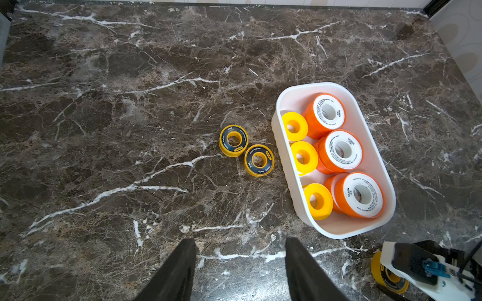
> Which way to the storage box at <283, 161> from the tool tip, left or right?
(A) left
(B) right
B
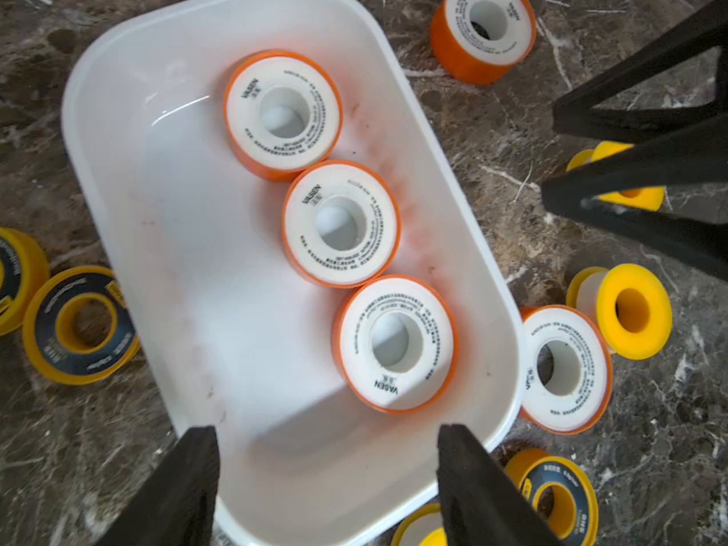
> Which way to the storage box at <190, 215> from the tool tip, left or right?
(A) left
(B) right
A
